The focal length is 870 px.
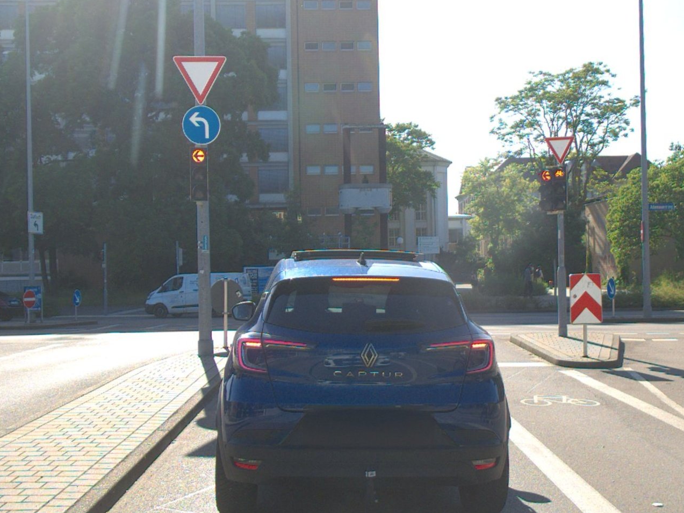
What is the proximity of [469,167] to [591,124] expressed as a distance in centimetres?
1607

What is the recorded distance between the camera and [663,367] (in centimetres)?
1299

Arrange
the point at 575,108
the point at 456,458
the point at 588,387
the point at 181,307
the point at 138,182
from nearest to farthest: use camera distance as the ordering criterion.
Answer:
the point at 456,458
the point at 588,387
the point at 181,307
the point at 138,182
the point at 575,108

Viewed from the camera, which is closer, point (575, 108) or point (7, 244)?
point (7, 244)

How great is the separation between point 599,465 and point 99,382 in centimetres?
726

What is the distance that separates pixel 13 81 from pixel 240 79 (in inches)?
541

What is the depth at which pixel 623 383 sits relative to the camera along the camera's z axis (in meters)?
11.3

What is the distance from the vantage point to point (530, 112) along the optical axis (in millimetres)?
70565

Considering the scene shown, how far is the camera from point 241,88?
54.5 meters

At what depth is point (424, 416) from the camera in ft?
16.0

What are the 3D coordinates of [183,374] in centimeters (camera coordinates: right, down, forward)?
(-207, 146, 1137)

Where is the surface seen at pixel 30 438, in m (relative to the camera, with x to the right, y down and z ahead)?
(-2.56, 1.43, 7.18)

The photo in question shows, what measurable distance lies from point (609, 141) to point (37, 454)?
64.6 m

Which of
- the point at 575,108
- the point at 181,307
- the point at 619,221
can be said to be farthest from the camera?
the point at 575,108

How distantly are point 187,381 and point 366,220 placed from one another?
58442mm

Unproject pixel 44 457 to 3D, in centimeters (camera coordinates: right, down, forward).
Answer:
(-218, 140, 640)

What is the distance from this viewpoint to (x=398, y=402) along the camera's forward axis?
4857 mm

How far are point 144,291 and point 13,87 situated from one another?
47.0 ft

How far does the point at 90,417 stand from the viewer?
26.5 ft

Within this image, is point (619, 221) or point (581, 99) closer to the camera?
point (619, 221)

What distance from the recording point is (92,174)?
1973 inches

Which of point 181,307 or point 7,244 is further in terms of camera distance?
point 7,244

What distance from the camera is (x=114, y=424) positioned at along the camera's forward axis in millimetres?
7677
